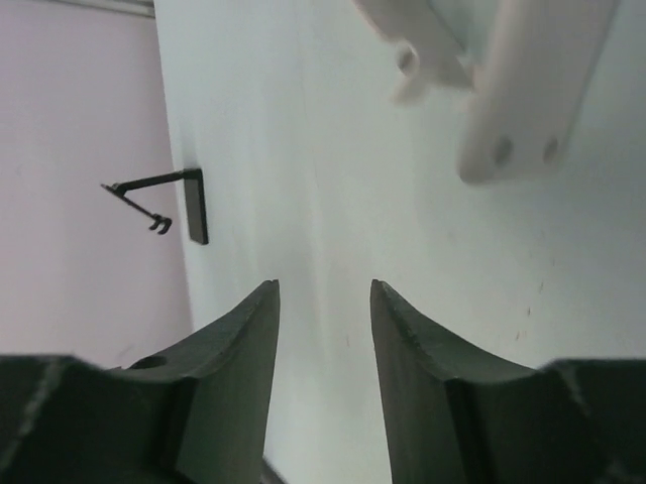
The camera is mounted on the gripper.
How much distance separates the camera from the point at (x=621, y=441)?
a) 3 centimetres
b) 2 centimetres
a
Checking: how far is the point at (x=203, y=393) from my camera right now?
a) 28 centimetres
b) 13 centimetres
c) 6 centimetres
c
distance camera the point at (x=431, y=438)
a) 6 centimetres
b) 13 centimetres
a
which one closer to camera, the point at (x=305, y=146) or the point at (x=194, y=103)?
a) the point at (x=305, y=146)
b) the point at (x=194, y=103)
a
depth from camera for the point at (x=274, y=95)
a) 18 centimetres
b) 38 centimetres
b
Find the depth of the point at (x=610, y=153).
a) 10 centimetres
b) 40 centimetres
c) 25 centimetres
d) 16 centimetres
d
